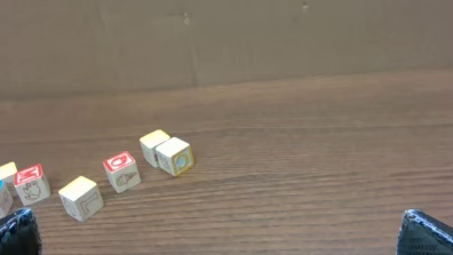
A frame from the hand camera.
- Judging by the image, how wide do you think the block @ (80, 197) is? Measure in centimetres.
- About 4.0 centimetres, judging by the image.
